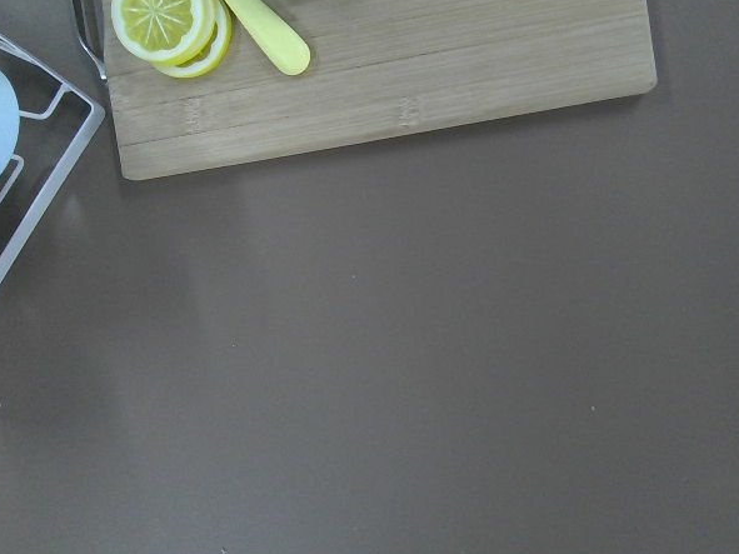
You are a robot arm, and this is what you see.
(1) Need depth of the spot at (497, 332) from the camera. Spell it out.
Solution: Thirty-six centimetres
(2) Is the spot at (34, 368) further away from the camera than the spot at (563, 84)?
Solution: Yes
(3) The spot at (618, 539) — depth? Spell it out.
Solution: Thirty-six centimetres
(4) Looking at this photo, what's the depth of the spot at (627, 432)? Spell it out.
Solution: Thirty-six centimetres
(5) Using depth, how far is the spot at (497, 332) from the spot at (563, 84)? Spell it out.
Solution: Fifteen centimetres
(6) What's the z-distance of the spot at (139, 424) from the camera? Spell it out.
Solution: Thirty-nine centimetres
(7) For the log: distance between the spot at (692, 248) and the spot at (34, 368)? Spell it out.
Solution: Forty-three centimetres
